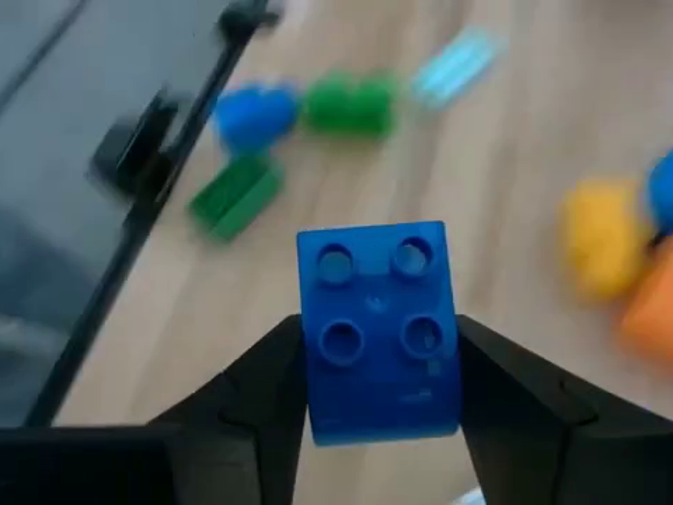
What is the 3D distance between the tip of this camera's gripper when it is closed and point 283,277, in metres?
0.180

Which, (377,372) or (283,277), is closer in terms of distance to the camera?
(377,372)

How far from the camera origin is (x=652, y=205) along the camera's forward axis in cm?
23.3

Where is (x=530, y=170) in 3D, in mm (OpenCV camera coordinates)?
(123, -52, 288)

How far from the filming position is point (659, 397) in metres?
0.217

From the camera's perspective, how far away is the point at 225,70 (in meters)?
0.386

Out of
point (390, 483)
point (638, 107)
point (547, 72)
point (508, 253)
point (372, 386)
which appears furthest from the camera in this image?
point (547, 72)

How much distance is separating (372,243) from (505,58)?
0.995 ft

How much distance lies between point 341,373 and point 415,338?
1.7 centimetres

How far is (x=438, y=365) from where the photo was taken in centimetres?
9.1

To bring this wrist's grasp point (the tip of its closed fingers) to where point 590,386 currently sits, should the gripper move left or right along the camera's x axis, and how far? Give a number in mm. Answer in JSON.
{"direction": "right", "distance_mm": 29}

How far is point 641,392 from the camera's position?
220 millimetres

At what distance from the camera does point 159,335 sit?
28.0 centimetres

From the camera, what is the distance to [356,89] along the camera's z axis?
0.307 m

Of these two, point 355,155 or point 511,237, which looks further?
point 355,155

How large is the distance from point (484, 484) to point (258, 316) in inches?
8.09

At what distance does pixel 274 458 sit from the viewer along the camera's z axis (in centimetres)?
6.9

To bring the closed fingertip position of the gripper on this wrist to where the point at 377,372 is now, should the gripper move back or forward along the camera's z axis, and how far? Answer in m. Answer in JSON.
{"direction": "back", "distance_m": 0.019}

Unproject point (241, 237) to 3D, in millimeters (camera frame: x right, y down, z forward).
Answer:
(-64, -10, 303)

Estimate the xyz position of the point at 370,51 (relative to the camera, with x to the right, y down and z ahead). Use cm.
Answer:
(2.7, -16.2, 36.5)

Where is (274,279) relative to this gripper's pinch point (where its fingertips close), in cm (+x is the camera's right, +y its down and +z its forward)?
(-4.9, -0.2, 17.5)

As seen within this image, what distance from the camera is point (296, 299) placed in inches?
10.83

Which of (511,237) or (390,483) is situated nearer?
(390,483)

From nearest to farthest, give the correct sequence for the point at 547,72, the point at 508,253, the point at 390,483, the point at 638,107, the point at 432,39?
the point at 390,483, the point at 508,253, the point at 638,107, the point at 547,72, the point at 432,39

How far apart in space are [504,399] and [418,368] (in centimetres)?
2.0

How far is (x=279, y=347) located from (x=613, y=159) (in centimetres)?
27.9
